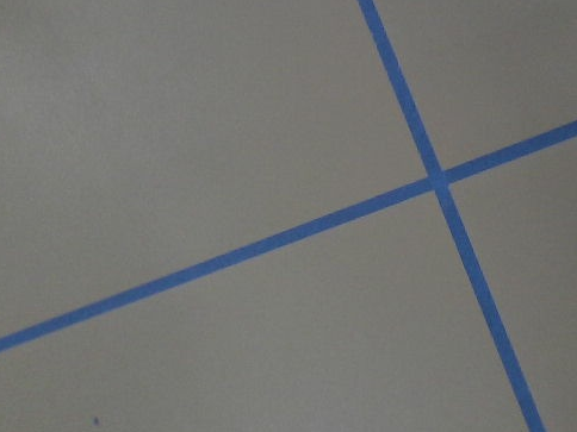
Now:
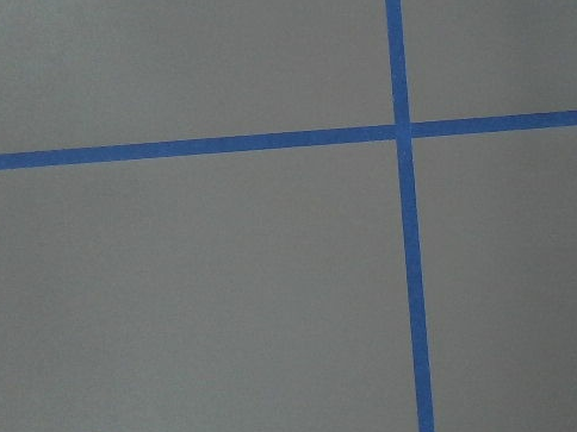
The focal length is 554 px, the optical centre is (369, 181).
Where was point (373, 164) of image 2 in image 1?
[419, 219]
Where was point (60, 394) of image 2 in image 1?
out of view
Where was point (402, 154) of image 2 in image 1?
[443, 201]
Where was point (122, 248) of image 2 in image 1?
[224, 352]
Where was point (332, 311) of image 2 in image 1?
[421, 363]
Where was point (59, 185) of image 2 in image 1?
[157, 312]
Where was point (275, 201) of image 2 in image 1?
[342, 277]
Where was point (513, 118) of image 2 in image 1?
[539, 137]
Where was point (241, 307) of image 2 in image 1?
[339, 379]
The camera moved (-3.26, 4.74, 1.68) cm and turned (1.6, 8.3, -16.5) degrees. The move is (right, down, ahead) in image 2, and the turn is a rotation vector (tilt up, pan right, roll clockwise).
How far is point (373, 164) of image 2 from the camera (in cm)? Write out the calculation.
Match in image 1: (419, 219)
Lens distortion: small
Without the rotation = (419, 219) rotated by (-1.6, -8.3, 16.5) degrees = (325, 236)
Disparity in y = 236 - 164 = 72 px
Pixels from centre = 236 - 181 = 55 px
Depth = (focal length * move down - pixels from centre * move ahead) / disparity = (554 * 4.74 - 55 * 1.68) / 72 = (2625.96 - 92.4) / 72 = 2533.56 / 72 = 35.2 cm
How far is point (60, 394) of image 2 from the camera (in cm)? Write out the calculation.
Match in image 1: out of view, so can't triangulate
Depth by eye ~ 34.9 cm
